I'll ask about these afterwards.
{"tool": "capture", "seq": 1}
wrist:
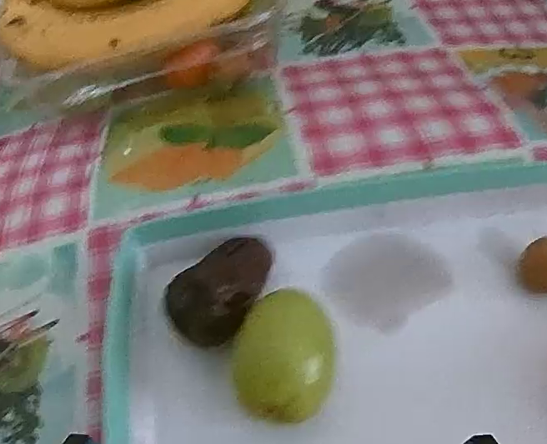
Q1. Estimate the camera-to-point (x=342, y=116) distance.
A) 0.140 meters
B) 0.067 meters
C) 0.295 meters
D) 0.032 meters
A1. C) 0.295 meters

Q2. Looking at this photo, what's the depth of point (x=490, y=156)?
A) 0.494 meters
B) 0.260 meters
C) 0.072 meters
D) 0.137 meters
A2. B) 0.260 meters

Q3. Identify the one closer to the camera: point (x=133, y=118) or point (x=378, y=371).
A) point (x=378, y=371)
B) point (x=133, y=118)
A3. A) point (x=378, y=371)

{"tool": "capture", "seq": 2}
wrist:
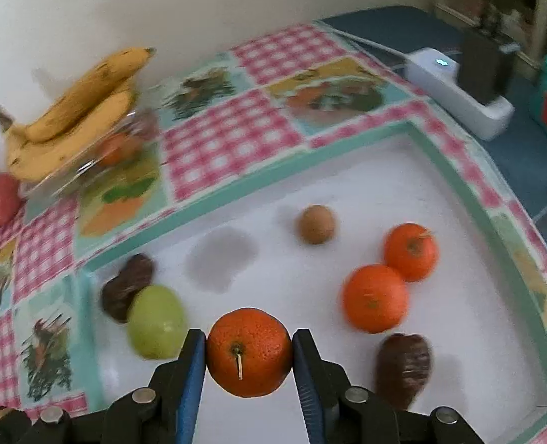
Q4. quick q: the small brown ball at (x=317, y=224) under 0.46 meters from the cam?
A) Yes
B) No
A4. A) Yes

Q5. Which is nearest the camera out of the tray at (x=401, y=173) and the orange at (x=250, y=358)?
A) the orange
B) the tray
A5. A) the orange

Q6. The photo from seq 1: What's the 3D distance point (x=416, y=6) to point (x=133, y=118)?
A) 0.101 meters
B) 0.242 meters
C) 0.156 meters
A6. B) 0.242 meters

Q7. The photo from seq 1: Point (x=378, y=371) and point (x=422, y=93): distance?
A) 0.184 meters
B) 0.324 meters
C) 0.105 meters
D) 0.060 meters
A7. A) 0.184 meters

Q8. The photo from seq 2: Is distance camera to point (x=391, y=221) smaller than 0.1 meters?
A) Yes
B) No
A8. B) No

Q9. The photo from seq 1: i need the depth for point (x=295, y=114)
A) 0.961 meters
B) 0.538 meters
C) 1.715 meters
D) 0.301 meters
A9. D) 0.301 meters

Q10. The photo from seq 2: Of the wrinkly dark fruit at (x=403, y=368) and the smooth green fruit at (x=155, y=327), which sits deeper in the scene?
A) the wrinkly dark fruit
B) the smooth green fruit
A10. B) the smooth green fruit

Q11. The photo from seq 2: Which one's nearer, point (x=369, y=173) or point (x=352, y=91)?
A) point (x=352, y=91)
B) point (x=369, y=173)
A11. B) point (x=369, y=173)

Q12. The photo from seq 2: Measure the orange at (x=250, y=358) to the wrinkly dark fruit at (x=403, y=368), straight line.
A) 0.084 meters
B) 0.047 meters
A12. A) 0.084 meters

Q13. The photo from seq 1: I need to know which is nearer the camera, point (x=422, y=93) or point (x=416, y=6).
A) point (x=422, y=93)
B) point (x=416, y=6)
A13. A) point (x=422, y=93)

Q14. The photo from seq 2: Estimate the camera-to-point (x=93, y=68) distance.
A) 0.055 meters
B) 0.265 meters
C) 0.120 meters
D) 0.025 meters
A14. B) 0.265 meters

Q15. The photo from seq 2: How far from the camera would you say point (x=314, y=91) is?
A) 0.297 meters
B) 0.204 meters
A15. A) 0.297 meters

